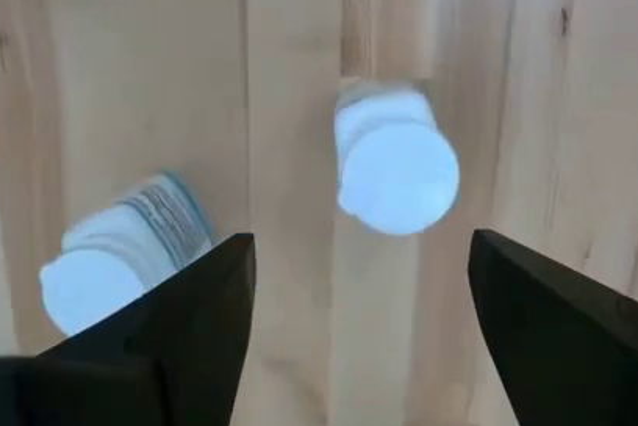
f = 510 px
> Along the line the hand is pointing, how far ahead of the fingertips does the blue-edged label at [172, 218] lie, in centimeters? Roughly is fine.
approximately 11 cm
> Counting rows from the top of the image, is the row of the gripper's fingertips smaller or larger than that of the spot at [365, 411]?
smaller
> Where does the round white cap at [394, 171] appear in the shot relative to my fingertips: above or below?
above
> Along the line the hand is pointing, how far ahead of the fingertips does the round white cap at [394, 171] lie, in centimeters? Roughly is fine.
approximately 6 cm
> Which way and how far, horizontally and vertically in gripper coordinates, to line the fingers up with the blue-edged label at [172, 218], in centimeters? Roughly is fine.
left: 7 cm, down: 4 cm
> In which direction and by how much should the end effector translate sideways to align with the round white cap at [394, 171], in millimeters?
right: 15 mm
